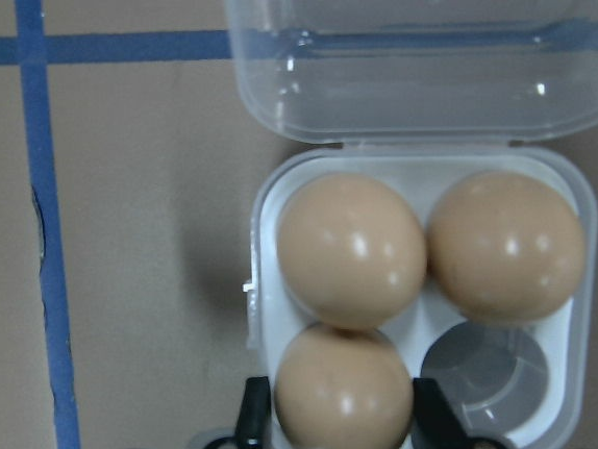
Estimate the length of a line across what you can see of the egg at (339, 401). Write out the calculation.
Actual size: about 3.9 cm
Edges: (274, 392), (411, 412)
Size in the image = sqrt((411 - 274)^2 + (412 - 392)^2) = 138 px
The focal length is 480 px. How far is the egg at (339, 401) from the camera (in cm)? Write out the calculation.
Depth = focal length * actual size / size in the image = 480 * 3.9 / 138 = 13.6 cm
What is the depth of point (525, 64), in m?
0.17
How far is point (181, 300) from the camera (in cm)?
18.9
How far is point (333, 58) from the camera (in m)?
0.17
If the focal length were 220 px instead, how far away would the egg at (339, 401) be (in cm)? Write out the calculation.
Depth = focal length * actual size / size in the image = 220 * 3.9 / 138 = 6.2 cm
